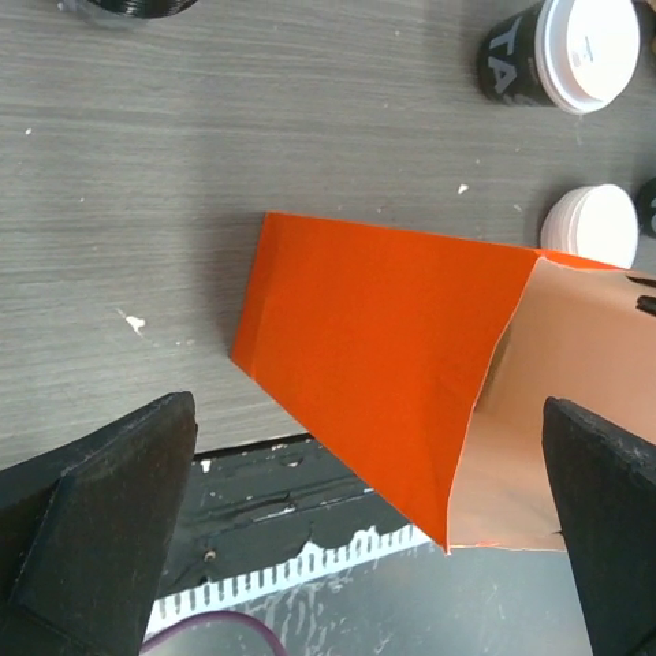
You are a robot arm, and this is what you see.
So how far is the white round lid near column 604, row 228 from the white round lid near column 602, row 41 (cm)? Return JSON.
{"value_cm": 17.1}
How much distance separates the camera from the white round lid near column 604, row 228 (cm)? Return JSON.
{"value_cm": 53.0}
